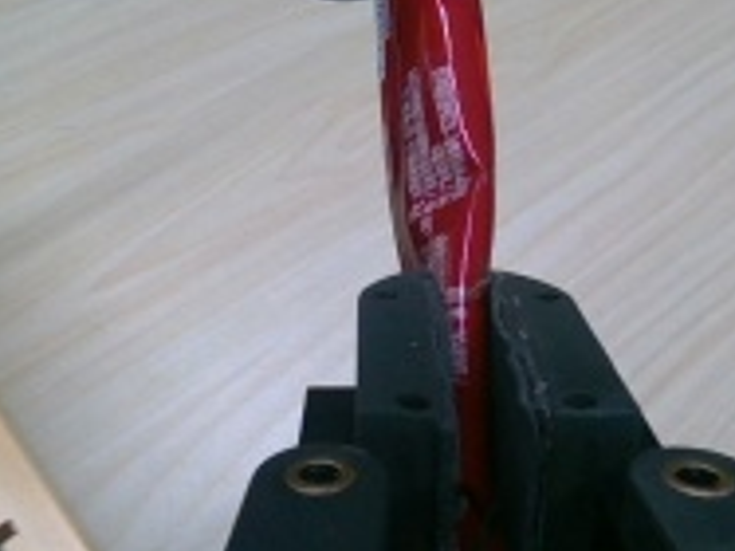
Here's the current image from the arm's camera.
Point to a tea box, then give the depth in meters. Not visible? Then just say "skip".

skip

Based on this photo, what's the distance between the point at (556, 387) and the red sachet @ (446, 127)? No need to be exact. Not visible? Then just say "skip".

Taking depth into account, the point at (556, 387) and the red sachet @ (446, 127) are 0.04 meters apart.

